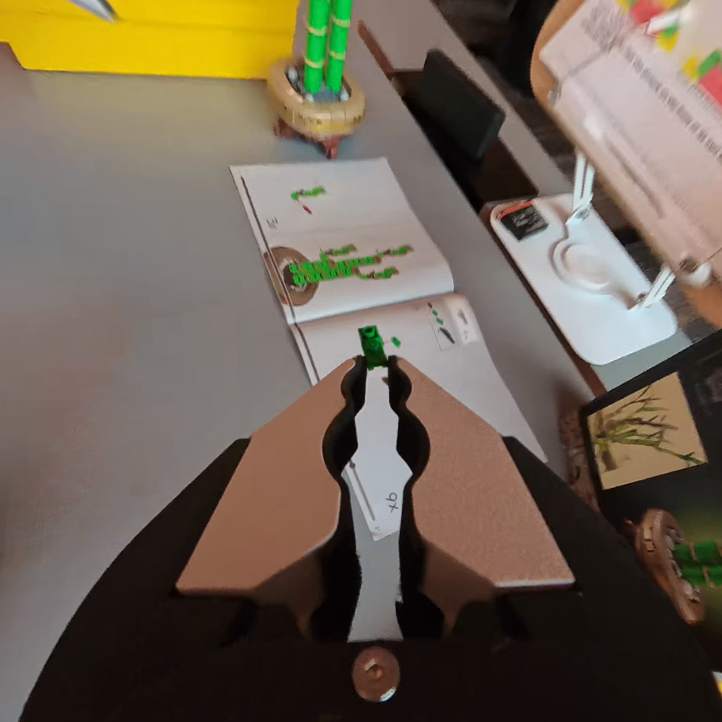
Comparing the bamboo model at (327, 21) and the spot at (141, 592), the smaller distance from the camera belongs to the spot at (141, 592).
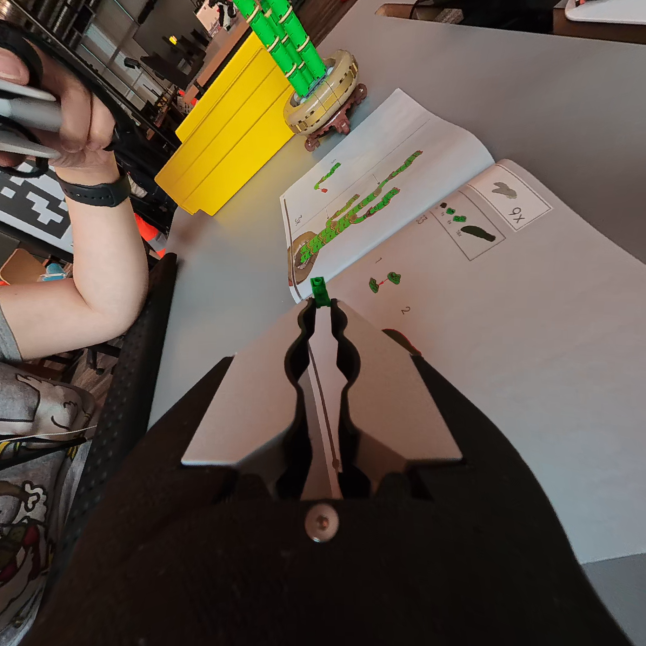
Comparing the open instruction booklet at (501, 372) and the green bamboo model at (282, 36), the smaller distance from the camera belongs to the open instruction booklet.
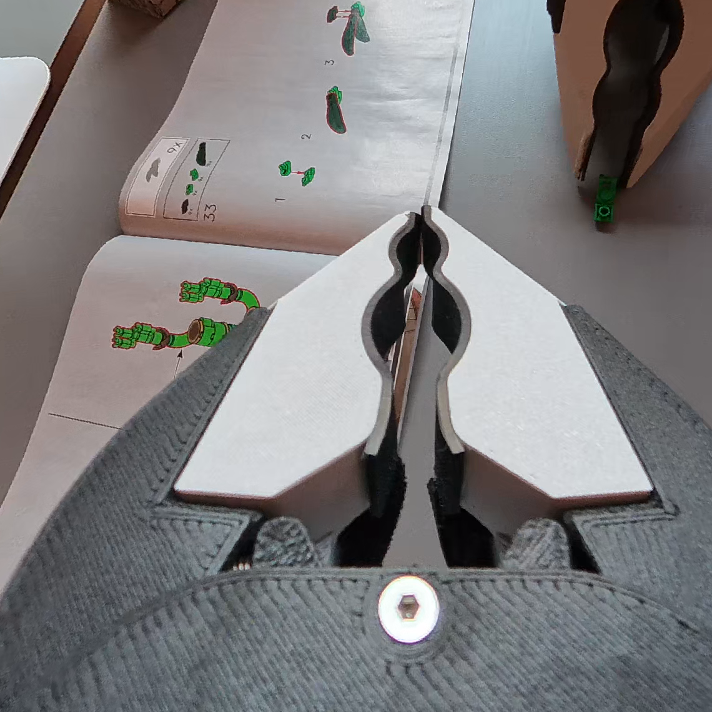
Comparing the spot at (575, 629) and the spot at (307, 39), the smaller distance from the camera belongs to the spot at (575, 629).
